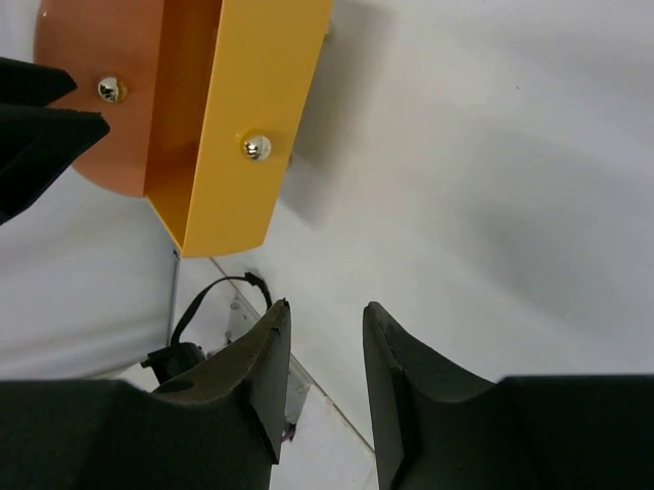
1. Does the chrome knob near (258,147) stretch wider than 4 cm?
no
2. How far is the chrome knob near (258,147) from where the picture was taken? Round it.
In camera coordinates, the chrome knob near (258,147) has a depth of 29 cm.
